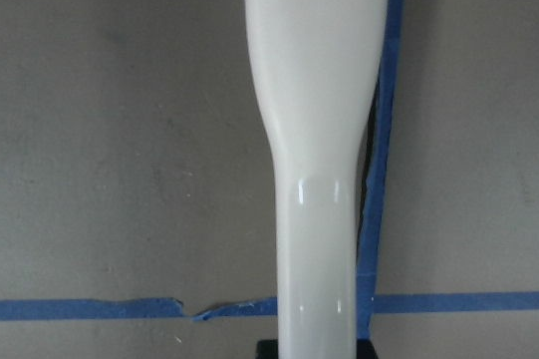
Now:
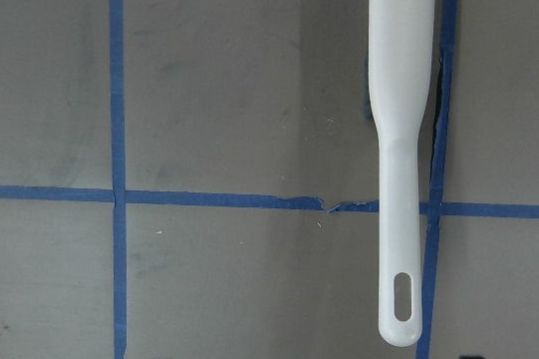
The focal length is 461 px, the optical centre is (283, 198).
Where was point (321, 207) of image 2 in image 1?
[180, 314]
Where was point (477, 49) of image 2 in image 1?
[438, 49]
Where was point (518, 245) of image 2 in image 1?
[483, 348]
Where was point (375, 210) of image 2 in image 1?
[270, 311]
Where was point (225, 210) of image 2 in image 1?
[13, 327]
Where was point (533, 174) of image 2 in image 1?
[512, 248]
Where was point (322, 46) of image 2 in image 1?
[162, 39]
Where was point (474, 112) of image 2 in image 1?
[429, 155]
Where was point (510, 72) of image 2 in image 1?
[489, 89]
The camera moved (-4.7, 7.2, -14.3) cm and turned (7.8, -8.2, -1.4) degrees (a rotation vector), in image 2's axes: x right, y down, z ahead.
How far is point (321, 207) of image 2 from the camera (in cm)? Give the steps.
Match in image 1: (180, 314)
Lens distortion: small
Without the rotation = (180, 314) rotated by (-7.8, 8.2, 1.4) degrees = (241, 378)
Parallax in y = 378 - 207 = 171 px
Pixels from centre = 378 - 198 = 180 px
Depth = (focal length * move down - pixels from centre * move ahead) / parallax = (461 * 7.2 - 180 * (-14.3)) / 171 = (3319.2 - (-2574)) / 171 = 5893.2 / 171 = 34.5 cm
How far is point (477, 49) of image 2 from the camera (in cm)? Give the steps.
Match in image 1: (438, 49)
Lens distortion: small
Without the rotation = (438, 49) rotated by (-7.8, 8.2, 1.4) degrees = (512, 114)
Parallax in y = 114 - 49 = 65 px
Pixels from centre = 114 - 198 = -84 px
Depth = (focal length * move down - pixels from centre * move ahead) / parallax = (461 * 7.2 - (-84) * (-14.3)) / 65 = (3319.2 - 1201.2) / 65 = 2118 / 65 = 32.6 cm
